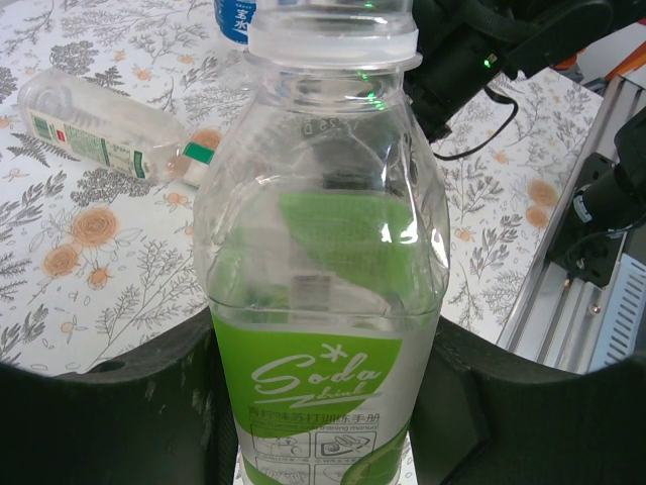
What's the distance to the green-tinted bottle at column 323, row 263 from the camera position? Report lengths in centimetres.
8.2 cm

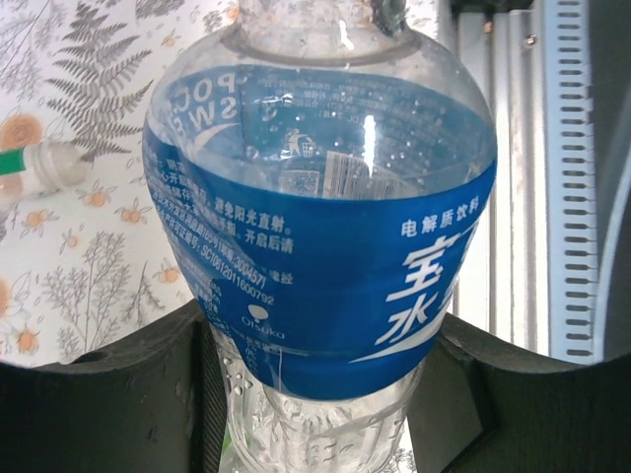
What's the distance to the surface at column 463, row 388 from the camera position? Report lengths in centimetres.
7.6 cm

